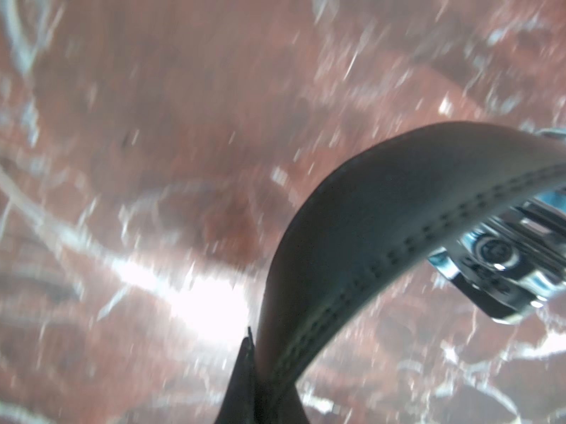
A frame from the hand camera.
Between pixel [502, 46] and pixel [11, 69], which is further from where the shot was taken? pixel [502, 46]
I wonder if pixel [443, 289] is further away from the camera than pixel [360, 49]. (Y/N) Y
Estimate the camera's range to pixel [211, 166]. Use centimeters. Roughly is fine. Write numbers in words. ten centimetres
